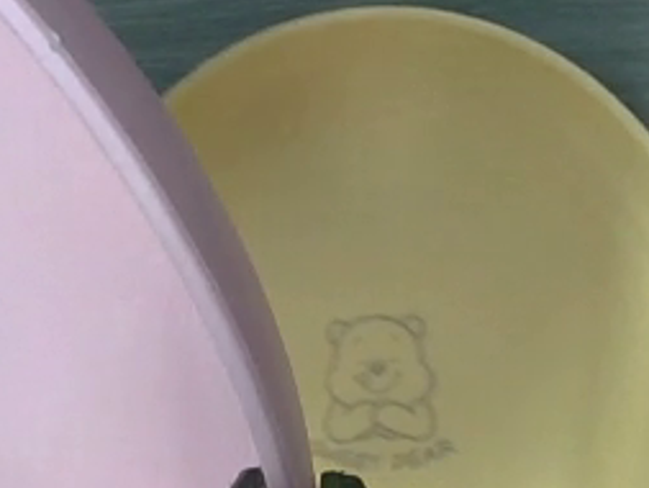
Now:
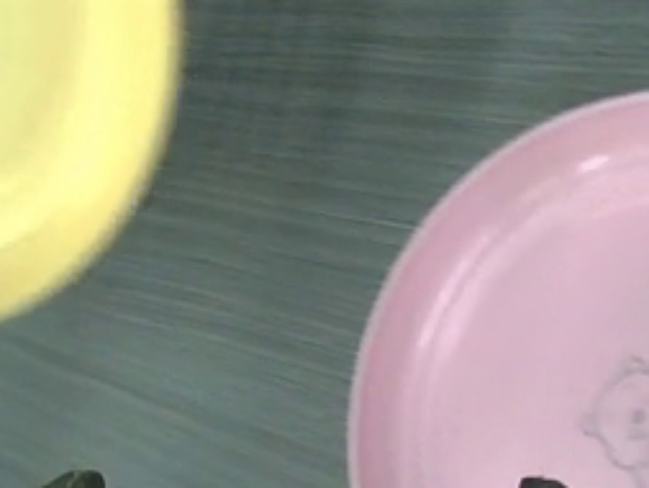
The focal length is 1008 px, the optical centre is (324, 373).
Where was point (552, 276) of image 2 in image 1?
hidden
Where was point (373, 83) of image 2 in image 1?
out of view
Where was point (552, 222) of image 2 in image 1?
hidden
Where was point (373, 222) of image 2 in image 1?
hidden
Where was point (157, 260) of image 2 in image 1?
out of view
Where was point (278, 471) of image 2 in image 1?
out of view
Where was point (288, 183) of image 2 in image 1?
out of view
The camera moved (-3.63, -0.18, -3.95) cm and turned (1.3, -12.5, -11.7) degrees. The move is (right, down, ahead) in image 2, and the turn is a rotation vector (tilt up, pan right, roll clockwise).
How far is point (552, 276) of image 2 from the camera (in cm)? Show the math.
Match in image 1: hidden, so can't triangulate
Estimated depth ~ 33.6 cm
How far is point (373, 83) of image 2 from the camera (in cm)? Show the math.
Match in image 1: out of view, so can't triangulate
Estimated depth ~ 41.2 cm
